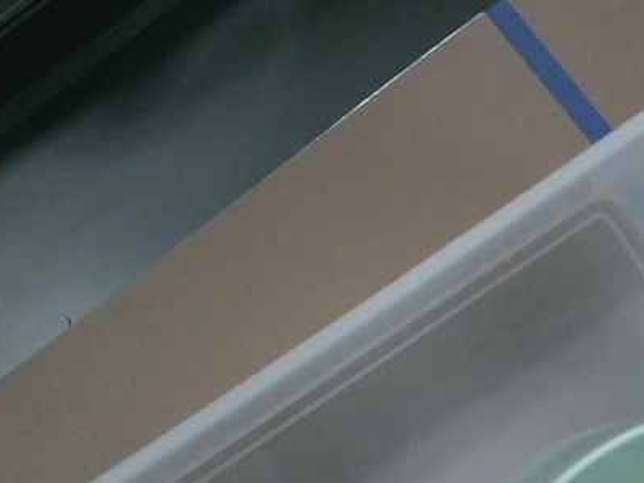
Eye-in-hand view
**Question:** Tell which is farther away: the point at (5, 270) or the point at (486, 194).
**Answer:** The point at (5, 270).

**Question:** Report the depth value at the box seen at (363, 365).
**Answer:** 28 centimeters.

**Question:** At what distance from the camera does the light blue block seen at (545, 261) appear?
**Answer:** Not in this picture.

